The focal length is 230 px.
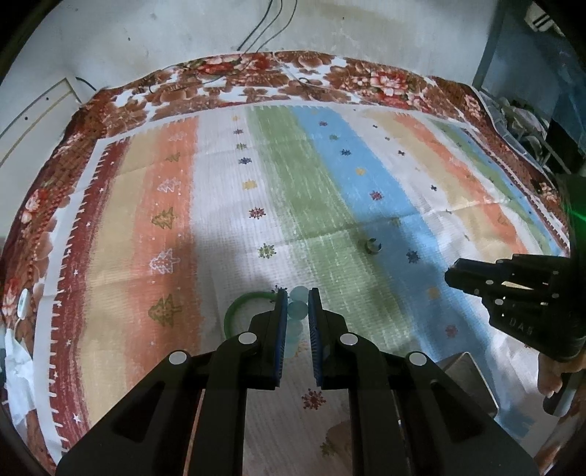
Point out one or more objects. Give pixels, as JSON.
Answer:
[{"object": "pale blue bead bracelet", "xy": [296, 311]}]

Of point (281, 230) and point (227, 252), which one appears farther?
point (281, 230)

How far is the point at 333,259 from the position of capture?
0.887 ft

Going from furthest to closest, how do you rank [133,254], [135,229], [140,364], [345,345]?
[135,229], [133,254], [140,364], [345,345]

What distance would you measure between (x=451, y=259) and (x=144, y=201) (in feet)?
1.60

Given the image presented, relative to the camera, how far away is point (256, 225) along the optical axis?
289mm

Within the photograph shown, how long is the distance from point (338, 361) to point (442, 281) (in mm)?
272

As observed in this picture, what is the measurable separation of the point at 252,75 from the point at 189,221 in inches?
25.04

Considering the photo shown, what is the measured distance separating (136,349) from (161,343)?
0.04 metres

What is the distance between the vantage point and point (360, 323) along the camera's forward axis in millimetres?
228

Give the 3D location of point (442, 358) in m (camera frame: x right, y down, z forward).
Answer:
(0.174, 0.140, 0.202)

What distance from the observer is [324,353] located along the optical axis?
72mm

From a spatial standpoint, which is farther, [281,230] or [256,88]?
[256,88]

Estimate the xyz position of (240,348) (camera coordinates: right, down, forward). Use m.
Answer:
(-0.020, 0.038, 0.072)

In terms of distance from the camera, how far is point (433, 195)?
0.36 metres

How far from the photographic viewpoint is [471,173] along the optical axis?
452 mm

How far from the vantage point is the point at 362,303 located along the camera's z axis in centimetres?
24.1

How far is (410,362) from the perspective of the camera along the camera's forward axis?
2.44 inches
